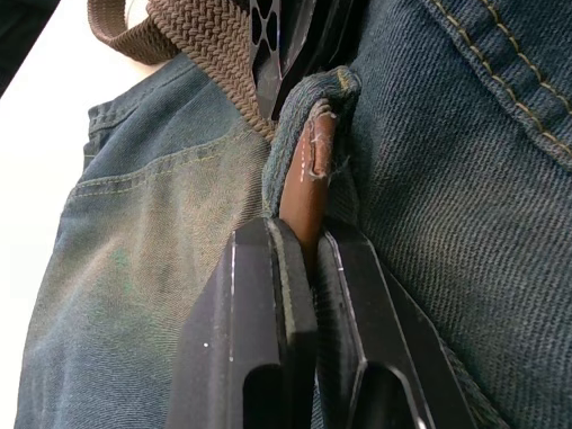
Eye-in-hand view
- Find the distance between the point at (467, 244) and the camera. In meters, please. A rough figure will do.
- Roughly 0.09 meters
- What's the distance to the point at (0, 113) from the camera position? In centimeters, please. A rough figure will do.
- Roughly 60 centimeters
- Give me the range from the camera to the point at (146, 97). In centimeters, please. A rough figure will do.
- Roughly 27 centimeters
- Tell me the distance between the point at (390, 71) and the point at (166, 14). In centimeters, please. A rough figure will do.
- Roughly 13 centimeters
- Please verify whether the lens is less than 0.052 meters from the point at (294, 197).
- No
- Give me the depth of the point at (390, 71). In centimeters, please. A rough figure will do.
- Roughly 10 centimeters
